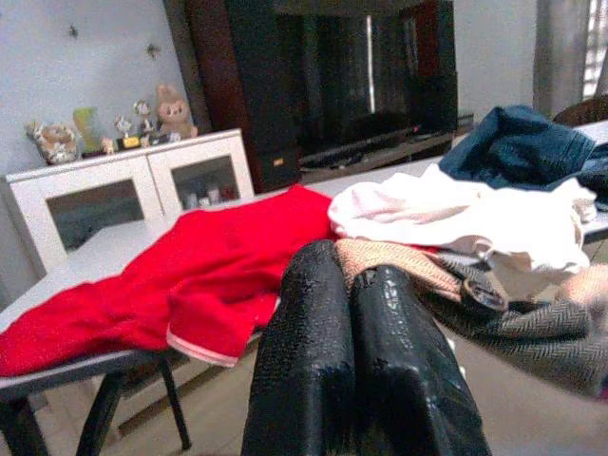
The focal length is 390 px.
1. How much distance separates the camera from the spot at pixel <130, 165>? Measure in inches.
46.0 in
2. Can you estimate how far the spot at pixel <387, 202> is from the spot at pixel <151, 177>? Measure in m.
0.916 m
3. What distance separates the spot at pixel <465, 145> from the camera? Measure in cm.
72.3 cm
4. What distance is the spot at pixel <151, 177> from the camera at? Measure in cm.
121.0 cm
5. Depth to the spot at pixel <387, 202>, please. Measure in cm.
53.4 cm
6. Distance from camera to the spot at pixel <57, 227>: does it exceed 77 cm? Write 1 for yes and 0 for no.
1
